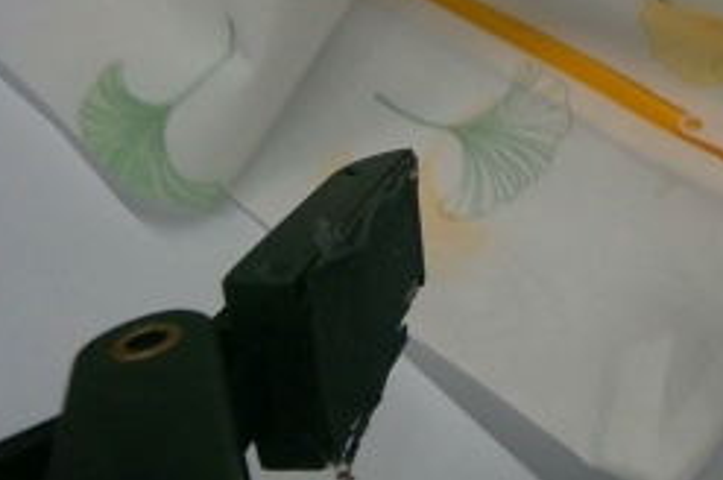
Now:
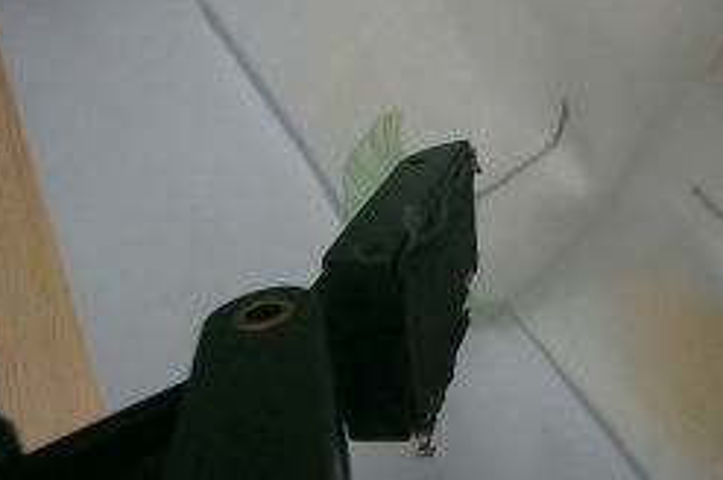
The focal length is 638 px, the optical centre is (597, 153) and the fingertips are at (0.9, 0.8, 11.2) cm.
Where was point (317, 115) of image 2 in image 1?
[53, 79]
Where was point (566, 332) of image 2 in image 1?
[277, 206]
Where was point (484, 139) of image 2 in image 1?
[186, 65]
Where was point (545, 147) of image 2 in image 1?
[225, 56]
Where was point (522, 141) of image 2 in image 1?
[207, 55]
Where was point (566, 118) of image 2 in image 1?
[233, 31]
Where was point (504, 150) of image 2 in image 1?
[196, 64]
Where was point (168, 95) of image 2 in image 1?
out of view
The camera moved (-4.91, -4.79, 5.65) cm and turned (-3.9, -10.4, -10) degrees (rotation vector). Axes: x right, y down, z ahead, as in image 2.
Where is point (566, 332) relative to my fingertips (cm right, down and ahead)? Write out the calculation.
Match in image 1: (277, 206)
Lens distortion: small
With the camera's turn undone = (277, 206) rotated by (3.9, 10.4, 10) degrees = (411, 118)
Shift in y = 118 - 332 = -214 px
Pixels from centre = 118 - 153 = -35 px
Depth = (focal length * move down - pixels from centre * move ahead) / shift = (638 * (-4.79) - (-35) * 5.65) / (-214) = (-3056.02 - (-197.75)) / (-214) = -2858.27 / (-214) = 13.4 cm
Right of the camera = (x - centre x) * depth / focal length = (566 - 597) * 13.4 / 638 = -0.7 cm
Down from the camera = (y - centre y) * depth / focal length = (332 - 153) * 13.4 / 638 = 3.8 cm
Offset = (right, down, depth) - fingertips = (-0.7, 3.8, 13.4) - (0.9, 0.8, 11.2) = (-1.6, 3.0, 2.2) cm
If I closed now, would that point be between the fingertips? no
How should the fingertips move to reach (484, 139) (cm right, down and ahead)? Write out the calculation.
Match in image 1: (186, 65)
Lens distortion: small
With the camera's turn undone = (186, 65) rotated by (3.9, 10.4, 10) degrees = (352, -25)
Shift in y = -25 - 139 = -164 px
Pixels from centre = -25 - 153 = -178 px
Depth = (focal length * move down - pixels from centre * move ahead) / shift = (638 * (-4.79) - (-178) * 5.65) / (-164) = (-3056.02 - (-1005.7)) / (-164) = -2050.32 / (-164) = 12.5 cm
Right of the camera = (x - centre x) * depth / focal length = (484 - 597) * 12.5 / 638 = -2.2 cm
Down from the camera = (y - centre y) * depth / focal length = (139 - 153) * 12.5 / 638 = -0.3 cm
Offset = (right, down, depth) - fingertips = (-2.2, -0.3, 12.5) - (0.9, 0.8, 11.2) = (-3.1, -1.1, 1.3) cm
If I closed now, would that point be between the fingertips? no
